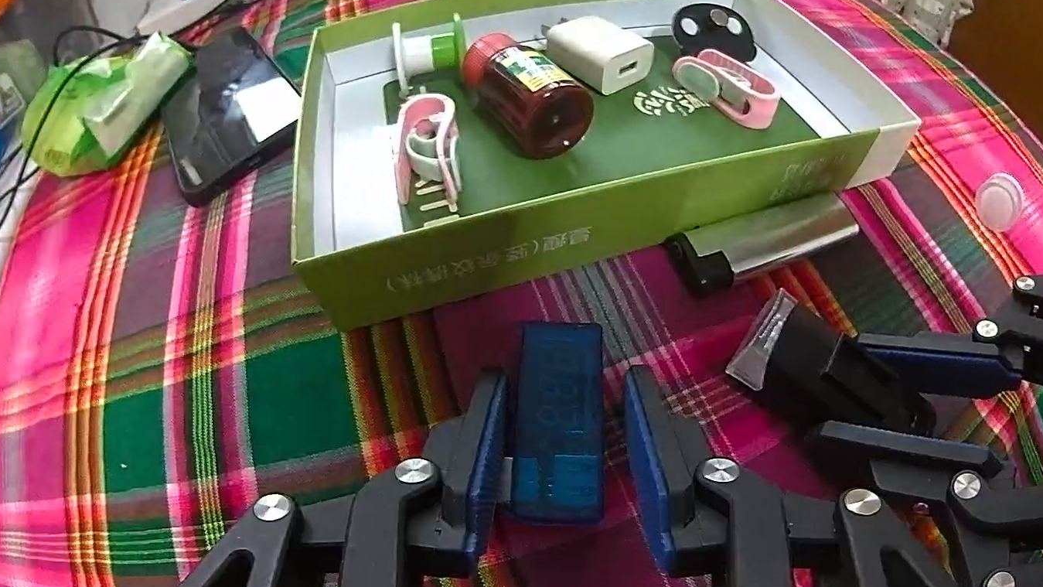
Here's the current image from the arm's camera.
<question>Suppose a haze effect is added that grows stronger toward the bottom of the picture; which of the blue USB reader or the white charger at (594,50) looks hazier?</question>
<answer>the blue USB reader</answer>
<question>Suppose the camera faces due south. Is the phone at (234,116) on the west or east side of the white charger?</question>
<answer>east</answer>
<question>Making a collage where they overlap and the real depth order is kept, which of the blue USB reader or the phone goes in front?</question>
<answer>the blue USB reader</answer>
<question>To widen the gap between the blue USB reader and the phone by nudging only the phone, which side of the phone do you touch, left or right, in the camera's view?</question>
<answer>right</answer>
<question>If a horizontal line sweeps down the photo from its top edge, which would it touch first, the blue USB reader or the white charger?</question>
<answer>the white charger</answer>
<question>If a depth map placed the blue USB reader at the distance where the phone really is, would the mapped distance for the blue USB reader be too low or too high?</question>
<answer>too high</answer>
